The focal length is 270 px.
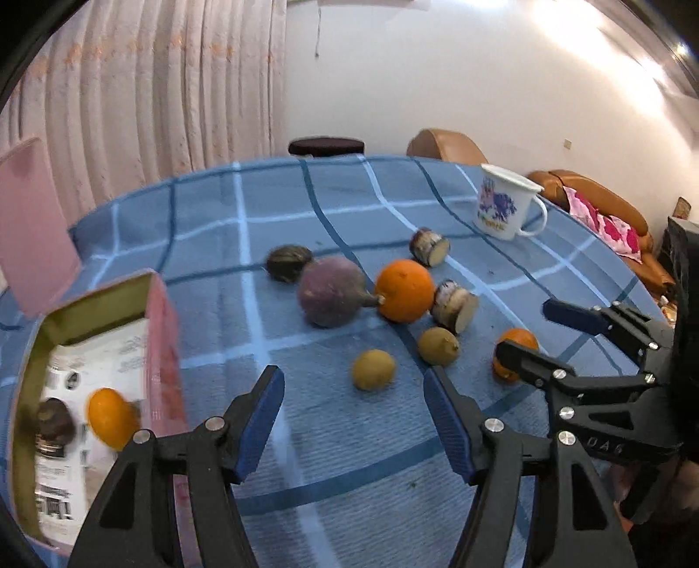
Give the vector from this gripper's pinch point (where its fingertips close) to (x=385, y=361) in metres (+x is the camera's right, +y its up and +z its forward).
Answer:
(0.020, -0.001, 0.026)

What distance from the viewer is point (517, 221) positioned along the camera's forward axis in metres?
0.328

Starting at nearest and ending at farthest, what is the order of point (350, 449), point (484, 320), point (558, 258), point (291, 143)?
point (350, 449), point (484, 320), point (558, 258), point (291, 143)

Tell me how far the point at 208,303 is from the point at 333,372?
128mm

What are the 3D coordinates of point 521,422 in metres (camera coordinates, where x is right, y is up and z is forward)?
(0.117, -0.083, 0.144)

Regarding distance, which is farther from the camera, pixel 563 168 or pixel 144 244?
pixel 563 168

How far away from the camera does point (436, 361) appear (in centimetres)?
17.2

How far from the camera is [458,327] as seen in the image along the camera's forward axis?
7.63 inches

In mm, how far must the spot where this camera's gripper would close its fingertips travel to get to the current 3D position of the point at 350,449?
47

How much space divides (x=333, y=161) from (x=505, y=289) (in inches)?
12.69

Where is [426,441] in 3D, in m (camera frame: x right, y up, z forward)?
(0.044, -0.082, 0.138)

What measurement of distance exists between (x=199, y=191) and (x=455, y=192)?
42.6 cm

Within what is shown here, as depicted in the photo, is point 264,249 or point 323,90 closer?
point 264,249

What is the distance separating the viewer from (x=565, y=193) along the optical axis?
5.444 ft

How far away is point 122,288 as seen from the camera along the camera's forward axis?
0.516ft

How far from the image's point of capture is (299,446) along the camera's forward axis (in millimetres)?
131

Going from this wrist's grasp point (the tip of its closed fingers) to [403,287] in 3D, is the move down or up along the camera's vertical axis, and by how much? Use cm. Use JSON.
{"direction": "up", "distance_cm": 4.5}

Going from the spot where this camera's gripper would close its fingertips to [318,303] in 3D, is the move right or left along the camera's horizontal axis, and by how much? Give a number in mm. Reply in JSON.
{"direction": "left", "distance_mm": 22}

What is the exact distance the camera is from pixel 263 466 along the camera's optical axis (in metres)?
0.120

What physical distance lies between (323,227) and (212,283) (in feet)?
0.506

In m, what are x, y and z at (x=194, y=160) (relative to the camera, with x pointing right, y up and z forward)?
(-0.854, 0.766, 1.127)

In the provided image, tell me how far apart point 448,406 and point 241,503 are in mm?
115

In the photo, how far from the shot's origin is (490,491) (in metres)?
0.047

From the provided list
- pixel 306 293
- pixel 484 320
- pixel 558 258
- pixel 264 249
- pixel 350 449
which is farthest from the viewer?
pixel 558 258

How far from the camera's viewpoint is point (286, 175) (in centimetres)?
36.4

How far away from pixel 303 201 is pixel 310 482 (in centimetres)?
34.5
